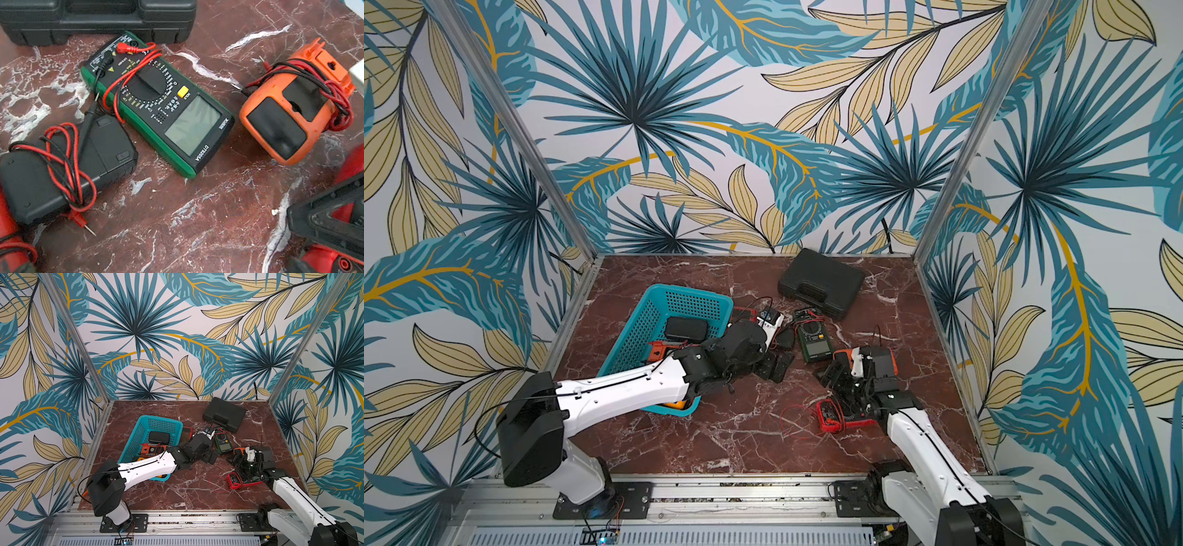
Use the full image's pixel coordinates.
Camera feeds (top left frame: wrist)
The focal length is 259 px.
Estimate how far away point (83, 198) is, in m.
0.237
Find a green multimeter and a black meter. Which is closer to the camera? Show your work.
Green multimeter: at (161, 108), depth ≈ 27.9 cm
Black meter: at (31, 187), depth ≈ 22.2 cm
Compare the depths: 22.2 < 27.9
Closer to the camera: black meter
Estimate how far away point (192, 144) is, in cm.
27.1
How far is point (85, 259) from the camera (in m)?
0.240
